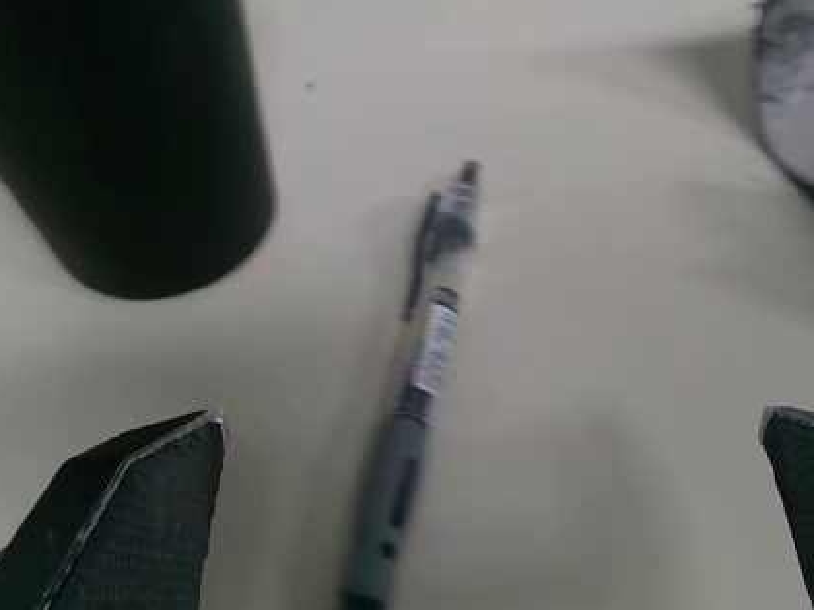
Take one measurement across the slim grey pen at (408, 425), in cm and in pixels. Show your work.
True size ~ 1.0 cm
Edge pixels: (381, 420), (431, 431)
Apparent size = sqrt((431 - 381)**2 + (431 - 420)**2) = 51 px
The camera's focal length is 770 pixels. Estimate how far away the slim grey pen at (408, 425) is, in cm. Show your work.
Depth = focal length * true size / apparent size = 770 * 1.0 / 51 = 15.1 cm
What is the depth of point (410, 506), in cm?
14.8
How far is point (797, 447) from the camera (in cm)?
9.1
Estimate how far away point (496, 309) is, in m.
0.180
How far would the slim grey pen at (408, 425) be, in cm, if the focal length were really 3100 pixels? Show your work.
Depth = focal length * true size / apparent size = 3100 * 1.0 / 51 = 60.8 cm
